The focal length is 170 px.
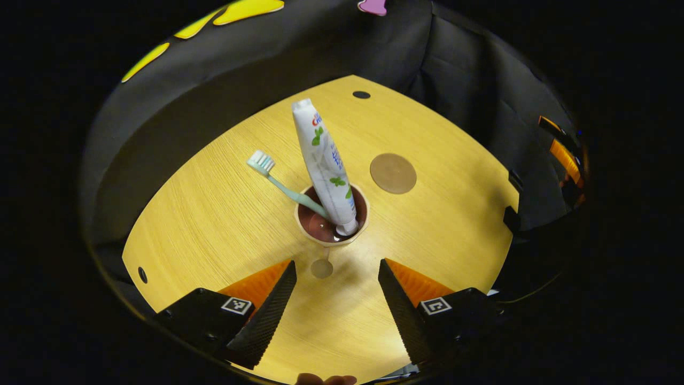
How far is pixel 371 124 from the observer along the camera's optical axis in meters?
0.32

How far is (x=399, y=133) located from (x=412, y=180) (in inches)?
4.97

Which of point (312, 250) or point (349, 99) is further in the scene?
point (349, 99)

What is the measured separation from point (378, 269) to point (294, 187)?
175 millimetres

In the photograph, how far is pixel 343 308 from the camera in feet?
0.57

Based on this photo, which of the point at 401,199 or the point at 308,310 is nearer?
the point at 308,310

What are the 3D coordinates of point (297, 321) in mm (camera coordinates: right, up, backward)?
(-55, -185, -158)

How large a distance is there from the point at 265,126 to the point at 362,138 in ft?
0.64

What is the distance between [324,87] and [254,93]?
193mm

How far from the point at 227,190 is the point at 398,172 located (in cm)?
28.1

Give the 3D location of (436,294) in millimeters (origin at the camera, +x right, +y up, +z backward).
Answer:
(60, -69, -76)

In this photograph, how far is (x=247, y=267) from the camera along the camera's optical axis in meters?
0.18

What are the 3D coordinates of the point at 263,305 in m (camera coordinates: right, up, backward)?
(-0.043, -0.070, -0.070)

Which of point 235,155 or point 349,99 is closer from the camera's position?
point 235,155

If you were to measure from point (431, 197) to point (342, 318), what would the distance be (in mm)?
245

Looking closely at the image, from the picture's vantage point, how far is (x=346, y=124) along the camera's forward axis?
0.31 metres

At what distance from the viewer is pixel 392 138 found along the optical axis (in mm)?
303

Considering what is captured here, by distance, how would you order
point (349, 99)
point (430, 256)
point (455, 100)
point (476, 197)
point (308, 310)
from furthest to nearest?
point (455, 100) > point (349, 99) > point (476, 197) > point (430, 256) > point (308, 310)

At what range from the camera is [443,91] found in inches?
19.92

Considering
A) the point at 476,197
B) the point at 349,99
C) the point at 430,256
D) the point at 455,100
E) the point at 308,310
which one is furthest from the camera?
the point at 455,100

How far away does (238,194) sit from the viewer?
0.23m

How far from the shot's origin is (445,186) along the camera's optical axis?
0.866 feet

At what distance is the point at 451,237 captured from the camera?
0.22m
